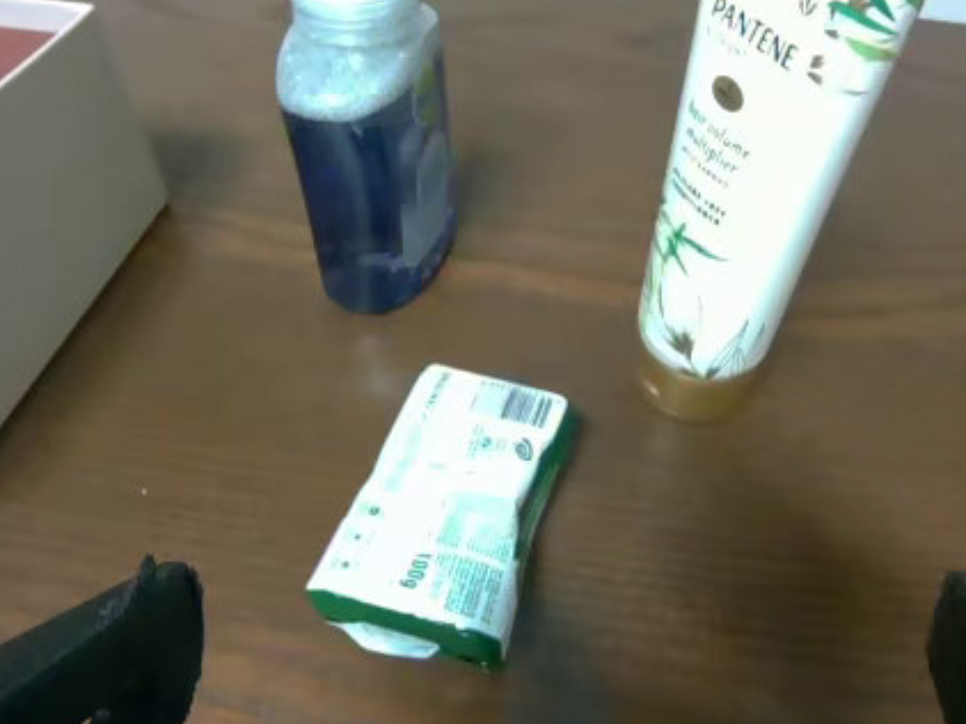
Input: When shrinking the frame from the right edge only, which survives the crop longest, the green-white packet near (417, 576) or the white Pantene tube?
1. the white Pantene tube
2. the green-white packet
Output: 2
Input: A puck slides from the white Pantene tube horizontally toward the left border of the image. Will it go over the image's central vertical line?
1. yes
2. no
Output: 1
